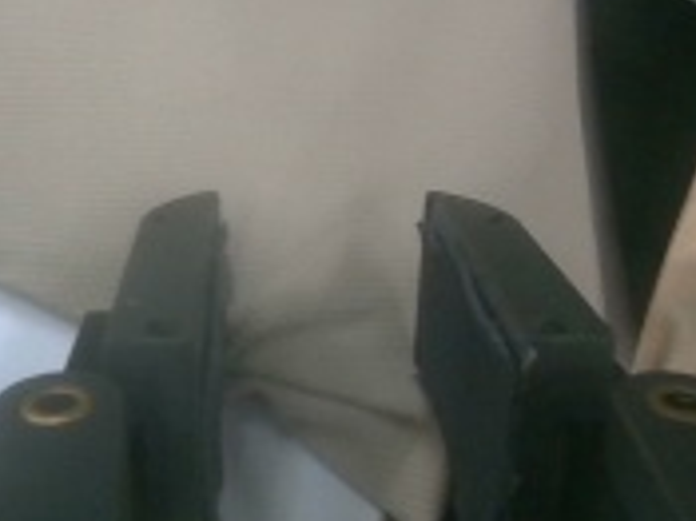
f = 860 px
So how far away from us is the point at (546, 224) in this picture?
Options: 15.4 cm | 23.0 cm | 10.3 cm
15.4 cm
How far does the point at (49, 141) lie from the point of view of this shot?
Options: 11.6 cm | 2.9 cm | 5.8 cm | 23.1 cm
11.6 cm
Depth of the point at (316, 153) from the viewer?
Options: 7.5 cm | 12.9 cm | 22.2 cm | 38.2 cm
12.9 cm
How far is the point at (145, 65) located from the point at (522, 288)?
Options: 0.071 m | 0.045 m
0.071 m
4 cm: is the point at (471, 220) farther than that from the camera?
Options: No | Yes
Yes
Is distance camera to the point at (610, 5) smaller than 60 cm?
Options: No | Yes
Yes
